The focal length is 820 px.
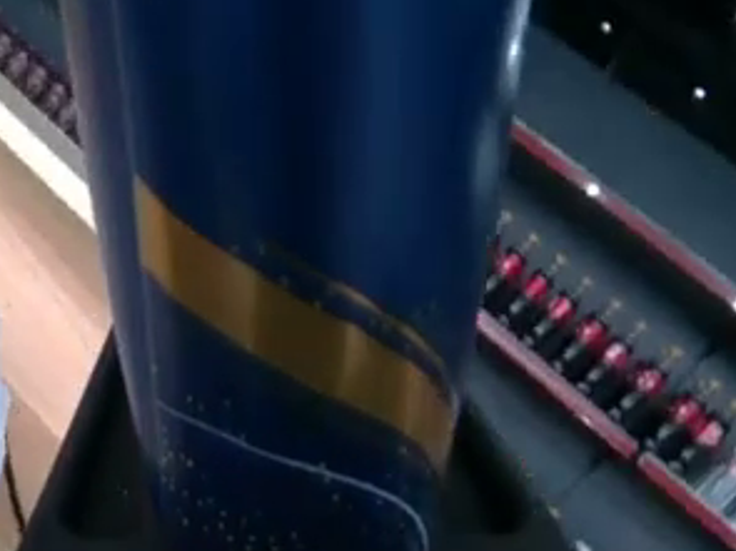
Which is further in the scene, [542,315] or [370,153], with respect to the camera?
[542,315]

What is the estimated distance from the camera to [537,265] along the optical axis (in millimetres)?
2024

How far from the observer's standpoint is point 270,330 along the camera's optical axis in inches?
2.17

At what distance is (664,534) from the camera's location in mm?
1967

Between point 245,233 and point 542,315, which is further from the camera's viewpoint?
point 542,315

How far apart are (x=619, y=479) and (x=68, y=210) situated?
67.75 inches

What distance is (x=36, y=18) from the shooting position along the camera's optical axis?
217.3 centimetres

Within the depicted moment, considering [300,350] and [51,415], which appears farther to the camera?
[51,415]

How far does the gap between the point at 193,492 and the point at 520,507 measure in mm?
37

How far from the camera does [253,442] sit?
0.194 feet

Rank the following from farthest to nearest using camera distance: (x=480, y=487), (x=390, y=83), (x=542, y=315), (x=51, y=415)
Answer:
(x=542, y=315)
(x=51, y=415)
(x=480, y=487)
(x=390, y=83)

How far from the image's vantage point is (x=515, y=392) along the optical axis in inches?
81.08

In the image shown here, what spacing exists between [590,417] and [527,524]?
1.840 m

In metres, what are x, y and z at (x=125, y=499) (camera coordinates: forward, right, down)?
(0.080, -0.025, 0.023)

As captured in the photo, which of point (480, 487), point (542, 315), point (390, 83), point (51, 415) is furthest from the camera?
point (542, 315)

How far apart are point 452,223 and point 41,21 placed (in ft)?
7.921

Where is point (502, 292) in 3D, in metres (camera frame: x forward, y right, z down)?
(1.994, 0.301, 0.045)

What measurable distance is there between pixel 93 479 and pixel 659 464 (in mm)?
1891

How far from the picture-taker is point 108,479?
0.082m

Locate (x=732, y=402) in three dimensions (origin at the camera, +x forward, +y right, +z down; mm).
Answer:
(1944, 777, 283)

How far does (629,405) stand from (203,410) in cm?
192.4

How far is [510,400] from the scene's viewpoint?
206.2 cm

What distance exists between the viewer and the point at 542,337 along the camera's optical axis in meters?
1.924
